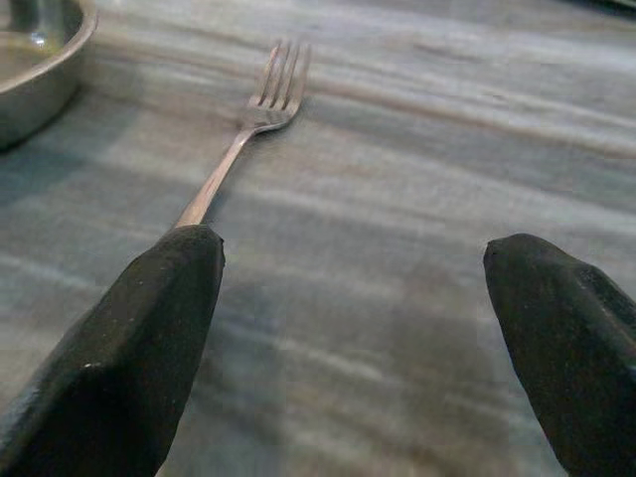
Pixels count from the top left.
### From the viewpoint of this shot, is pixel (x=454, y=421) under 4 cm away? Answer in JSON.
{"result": false}

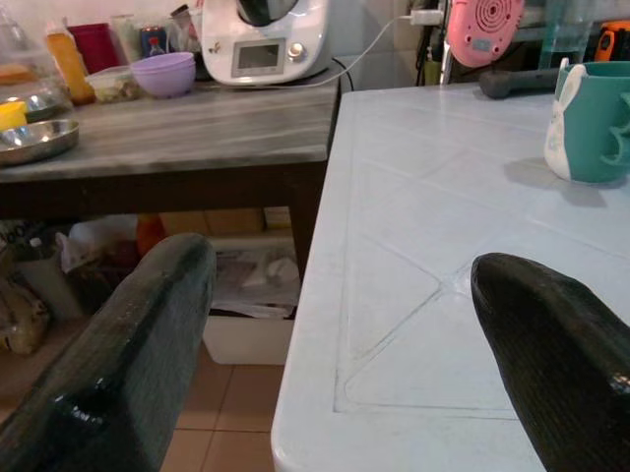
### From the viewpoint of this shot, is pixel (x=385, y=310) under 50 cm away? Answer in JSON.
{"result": true}

